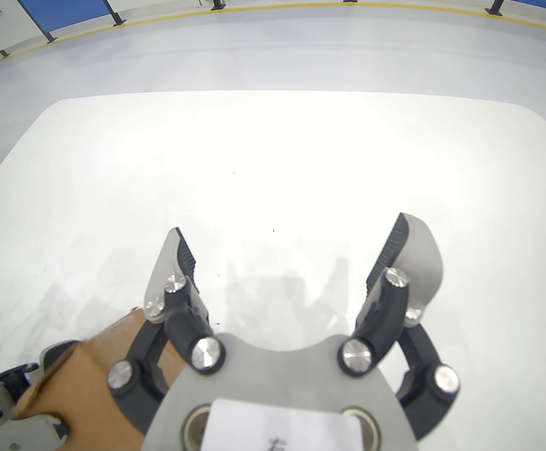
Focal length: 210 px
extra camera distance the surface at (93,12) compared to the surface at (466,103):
212 centimetres
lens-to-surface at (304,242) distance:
23 centimetres
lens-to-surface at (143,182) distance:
29 centimetres
